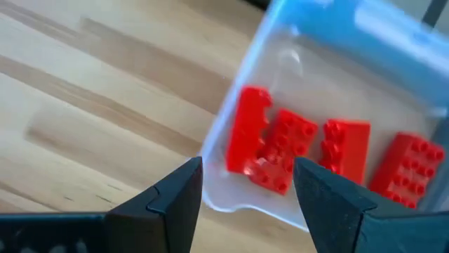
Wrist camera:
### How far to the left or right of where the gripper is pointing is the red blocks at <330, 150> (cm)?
right: 7 cm

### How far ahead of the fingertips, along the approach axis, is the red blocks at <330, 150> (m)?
0.06 m

